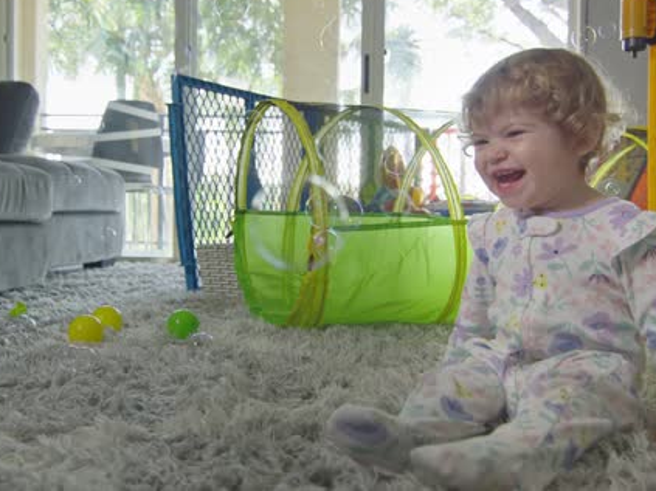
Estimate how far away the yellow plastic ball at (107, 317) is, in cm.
159.7
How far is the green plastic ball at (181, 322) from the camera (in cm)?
147.5
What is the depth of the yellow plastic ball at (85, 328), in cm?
141.5
